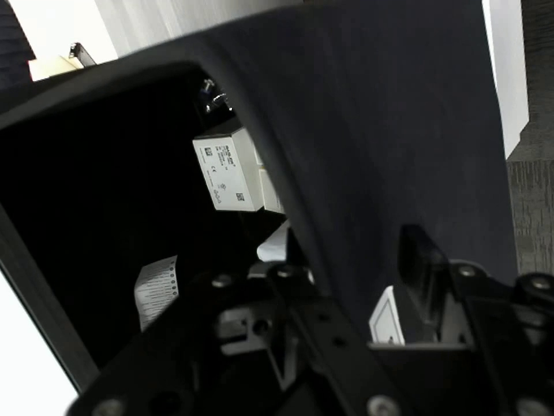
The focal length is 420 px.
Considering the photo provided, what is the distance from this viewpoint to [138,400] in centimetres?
7.9

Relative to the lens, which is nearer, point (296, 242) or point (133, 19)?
point (296, 242)

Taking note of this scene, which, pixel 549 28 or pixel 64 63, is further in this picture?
pixel 549 28

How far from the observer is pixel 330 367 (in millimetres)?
80

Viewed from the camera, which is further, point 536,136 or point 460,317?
point 536,136

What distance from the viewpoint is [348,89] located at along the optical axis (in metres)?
0.176

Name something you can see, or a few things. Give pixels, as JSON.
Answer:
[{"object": "printed box", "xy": [228, 171]}, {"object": "printed paper strip", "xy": [157, 289]}]

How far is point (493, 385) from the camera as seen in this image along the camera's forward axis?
0.076m

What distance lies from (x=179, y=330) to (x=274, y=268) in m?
0.039

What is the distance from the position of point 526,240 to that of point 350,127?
4.835ft

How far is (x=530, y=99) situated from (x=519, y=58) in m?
0.243

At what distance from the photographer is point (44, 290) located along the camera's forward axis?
280mm

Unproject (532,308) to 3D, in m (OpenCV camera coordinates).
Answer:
(0.070, 0.028, 0.116)

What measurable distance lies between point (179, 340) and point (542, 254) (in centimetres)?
158.4

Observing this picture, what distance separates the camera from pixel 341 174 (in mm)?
167

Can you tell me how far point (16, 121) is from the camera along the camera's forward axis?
241 mm

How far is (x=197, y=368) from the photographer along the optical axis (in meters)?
0.095

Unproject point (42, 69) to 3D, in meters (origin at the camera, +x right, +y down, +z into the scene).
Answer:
(-0.495, -0.292, 0.900)
